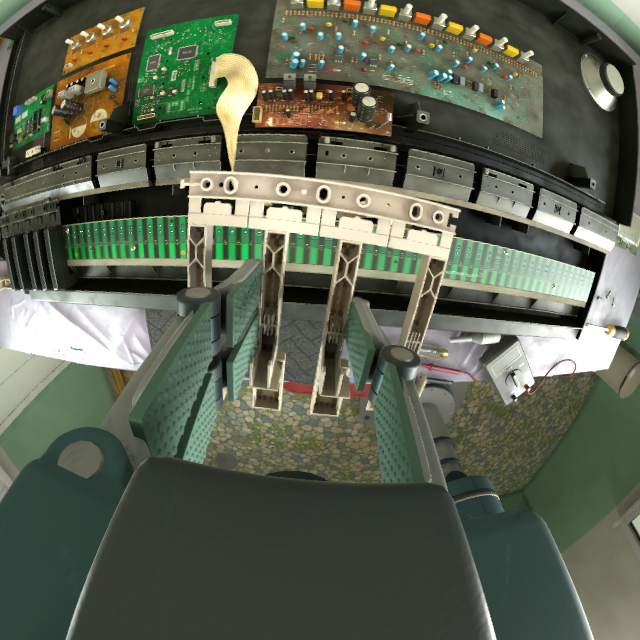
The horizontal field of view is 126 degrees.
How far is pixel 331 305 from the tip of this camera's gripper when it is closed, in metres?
0.023

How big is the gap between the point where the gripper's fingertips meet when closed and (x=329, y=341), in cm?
2.9

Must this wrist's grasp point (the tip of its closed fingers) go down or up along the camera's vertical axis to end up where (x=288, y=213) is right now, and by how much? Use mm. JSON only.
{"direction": "up", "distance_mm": 63}

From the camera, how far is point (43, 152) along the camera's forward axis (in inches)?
8.38

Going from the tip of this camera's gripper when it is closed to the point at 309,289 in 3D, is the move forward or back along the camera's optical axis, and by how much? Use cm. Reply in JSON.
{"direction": "forward", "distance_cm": 15.6}

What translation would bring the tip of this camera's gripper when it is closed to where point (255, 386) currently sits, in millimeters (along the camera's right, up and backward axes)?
(-30, -40, -4)

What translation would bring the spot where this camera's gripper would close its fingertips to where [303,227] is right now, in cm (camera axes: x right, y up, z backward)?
(0.1, 5.6, 1.3)

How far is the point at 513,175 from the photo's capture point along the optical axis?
0.240 m

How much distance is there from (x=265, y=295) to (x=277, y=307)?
0.048 ft

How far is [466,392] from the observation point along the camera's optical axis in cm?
131.5

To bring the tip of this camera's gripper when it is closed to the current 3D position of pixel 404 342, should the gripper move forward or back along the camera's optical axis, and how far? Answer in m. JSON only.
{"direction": "forward", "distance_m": 0.022}

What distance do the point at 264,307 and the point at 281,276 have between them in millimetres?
31

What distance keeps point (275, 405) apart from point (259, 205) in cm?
15.3

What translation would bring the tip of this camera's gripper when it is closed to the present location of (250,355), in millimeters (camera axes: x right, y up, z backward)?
(-32, -20, 0)

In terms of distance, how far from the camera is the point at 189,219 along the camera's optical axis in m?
0.159

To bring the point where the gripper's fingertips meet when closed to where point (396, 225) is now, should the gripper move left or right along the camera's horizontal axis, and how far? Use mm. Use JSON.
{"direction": "right", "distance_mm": 56}

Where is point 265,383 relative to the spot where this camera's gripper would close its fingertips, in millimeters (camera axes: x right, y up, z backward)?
(-24, -39, -7)

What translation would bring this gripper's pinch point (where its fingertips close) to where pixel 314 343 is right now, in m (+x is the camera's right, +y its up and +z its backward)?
(0.004, -0.028, -0.195)

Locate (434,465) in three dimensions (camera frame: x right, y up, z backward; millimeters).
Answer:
(36, -46, -80)

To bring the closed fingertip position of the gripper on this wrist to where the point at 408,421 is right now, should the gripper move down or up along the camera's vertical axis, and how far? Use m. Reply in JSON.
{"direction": "down", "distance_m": 0.032}
